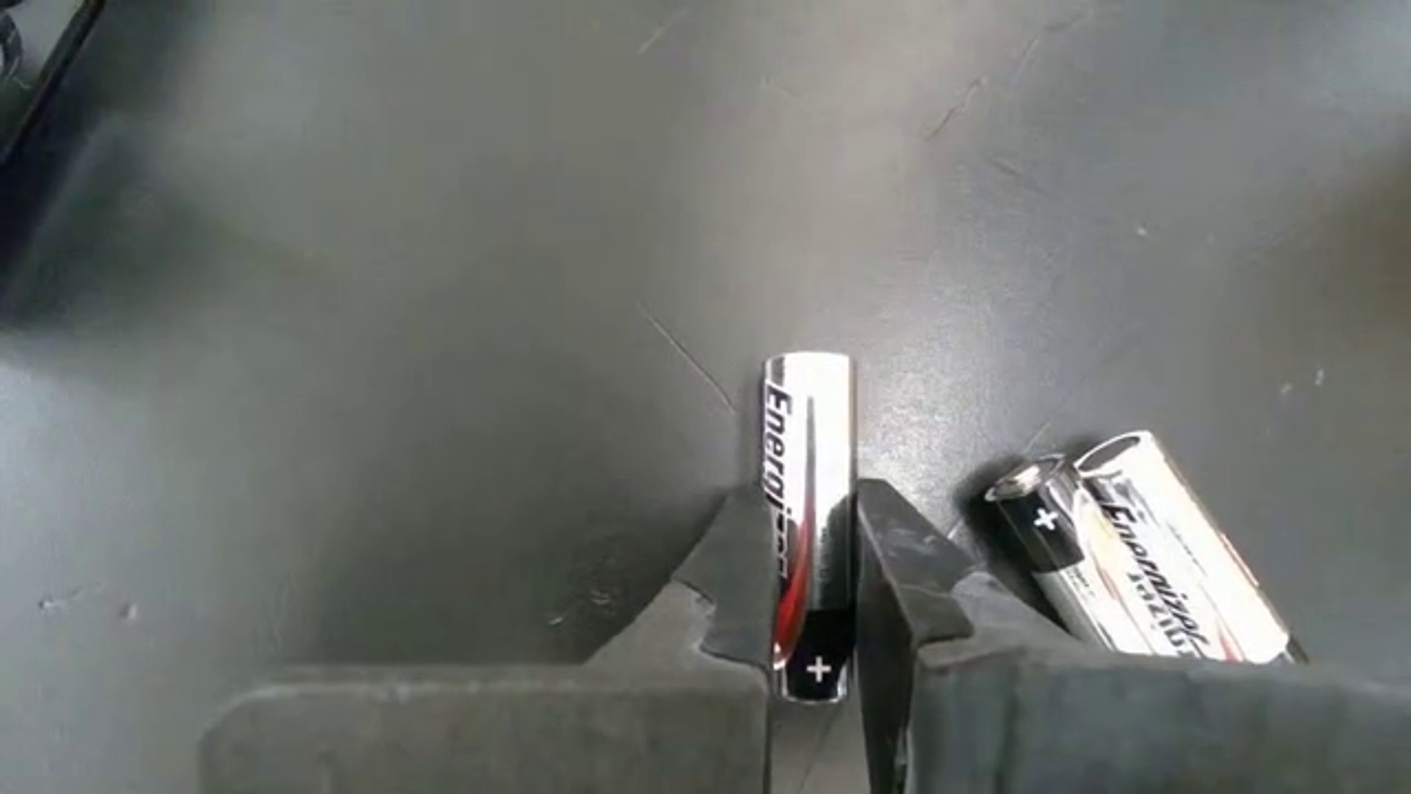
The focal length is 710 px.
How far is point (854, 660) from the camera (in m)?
0.078
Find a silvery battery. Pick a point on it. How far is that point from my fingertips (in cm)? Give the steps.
Where the fingertips would meet: at (777, 521), depth ≈ 10.9 cm
Silvery battery: at (810, 389), depth ≈ 11.2 cm
Ahead = object depth - fingertip depth = 11.2 - 10.9 = 0.3 cm
Right of the fingertips ≈ 0.5 cm
Down from the fingertips ≈ -2.0 cm
Straight-line distance = √(ahead² + right² + down²) = √(0.3² + 0.5² + (-2.0)²) = 2.1 cm
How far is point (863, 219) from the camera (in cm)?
12.0
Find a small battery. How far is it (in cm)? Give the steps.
Position in the image: (1202, 583)
Edge pixels: (1149, 587), (1225, 537)
Size in pixels = √((1225 - 1149)² + (587 - 537)²) = 91 px
Real size ≈ 1.4 cm
Distance = focal length · real size / size in pixels = 710 · 1.4 / 91 = 10.9 cm
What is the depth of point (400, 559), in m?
0.107
